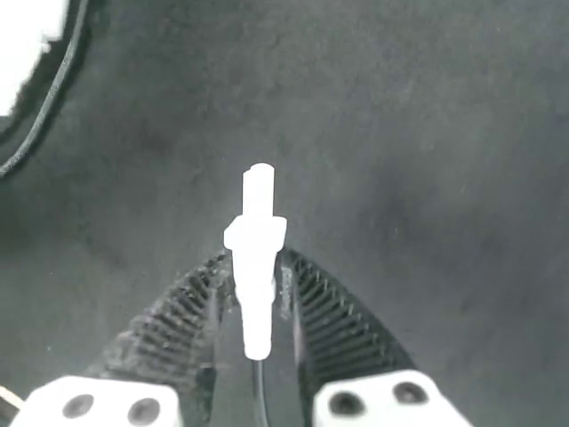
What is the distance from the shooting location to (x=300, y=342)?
0.093 m

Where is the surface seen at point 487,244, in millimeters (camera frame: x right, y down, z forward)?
(117, 21, 228)

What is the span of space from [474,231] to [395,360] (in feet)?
0.539

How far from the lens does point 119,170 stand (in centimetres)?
20.7

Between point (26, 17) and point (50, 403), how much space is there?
159 millimetres

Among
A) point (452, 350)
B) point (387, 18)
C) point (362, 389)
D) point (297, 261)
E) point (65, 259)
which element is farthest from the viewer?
point (452, 350)

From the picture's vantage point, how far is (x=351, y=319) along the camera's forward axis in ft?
0.318

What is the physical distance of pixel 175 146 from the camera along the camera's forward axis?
205mm

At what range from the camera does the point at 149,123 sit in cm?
20.2

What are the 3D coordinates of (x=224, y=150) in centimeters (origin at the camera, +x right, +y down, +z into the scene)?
(-2.8, -2.9, 20.7)

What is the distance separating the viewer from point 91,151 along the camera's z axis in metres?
0.204

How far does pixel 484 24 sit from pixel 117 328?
25.1 centimetres

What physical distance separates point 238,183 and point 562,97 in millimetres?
175

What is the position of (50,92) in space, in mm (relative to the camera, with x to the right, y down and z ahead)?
(-111, -56, 196)

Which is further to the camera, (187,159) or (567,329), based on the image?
(567,329)

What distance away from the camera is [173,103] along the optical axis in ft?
0.657

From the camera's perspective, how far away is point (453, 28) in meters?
0.199

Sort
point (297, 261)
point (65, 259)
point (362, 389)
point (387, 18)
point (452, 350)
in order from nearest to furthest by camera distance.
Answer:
point (362, 389), point (297, 261), point (387, 18), point (65, 259), point (452, 350)

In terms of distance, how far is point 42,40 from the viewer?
0.588 ft

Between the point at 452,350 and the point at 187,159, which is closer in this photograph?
the point at 187,159

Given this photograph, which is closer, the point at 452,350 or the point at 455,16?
the point at 455,16

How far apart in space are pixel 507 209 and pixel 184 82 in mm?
185

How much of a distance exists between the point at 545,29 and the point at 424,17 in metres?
0.063
